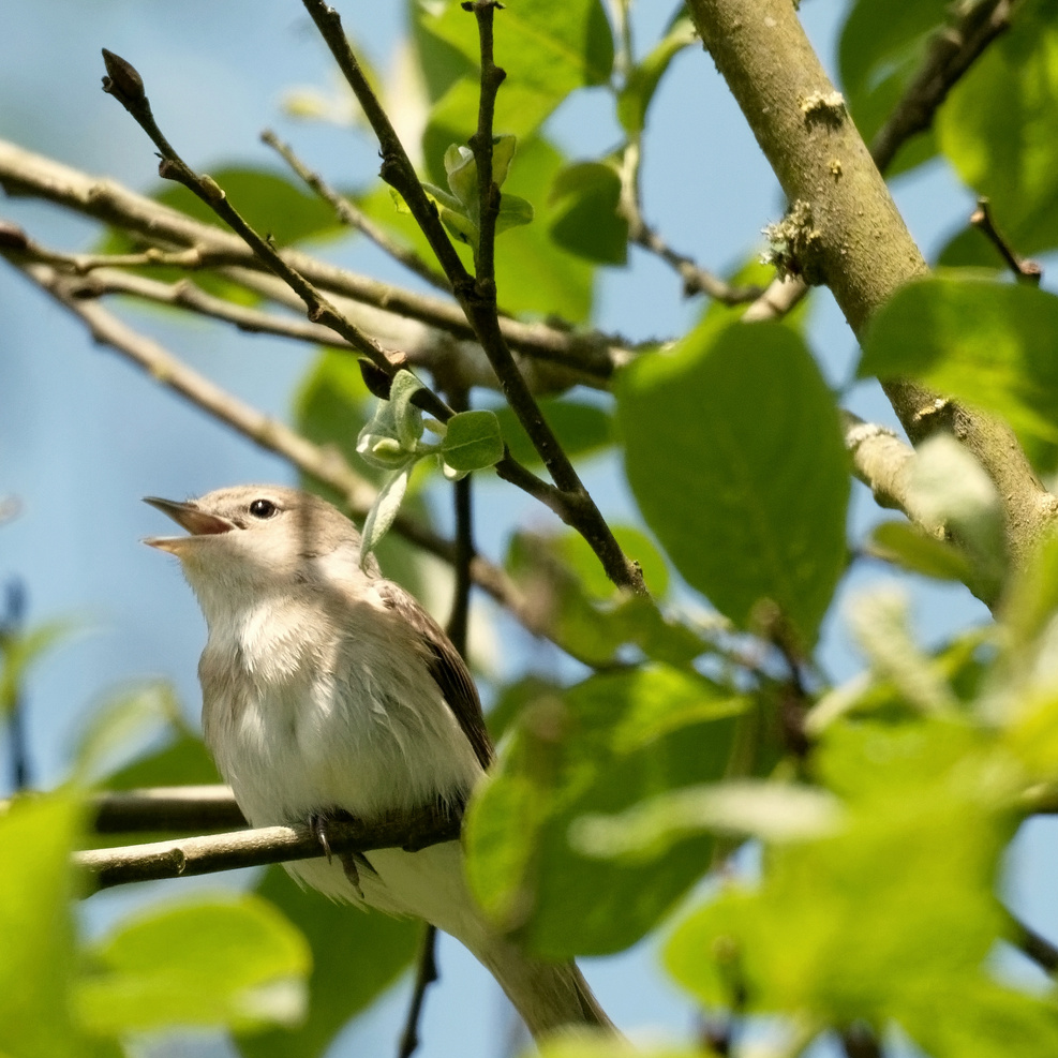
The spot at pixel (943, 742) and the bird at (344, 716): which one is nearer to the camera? The spot at pixel (943, 742).
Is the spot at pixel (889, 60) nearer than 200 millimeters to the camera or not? No.
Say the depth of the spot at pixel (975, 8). 43 centimeters.
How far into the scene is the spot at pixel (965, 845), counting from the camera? 25 centimeters.
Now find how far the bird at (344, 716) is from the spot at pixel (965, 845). 31 centimeters.
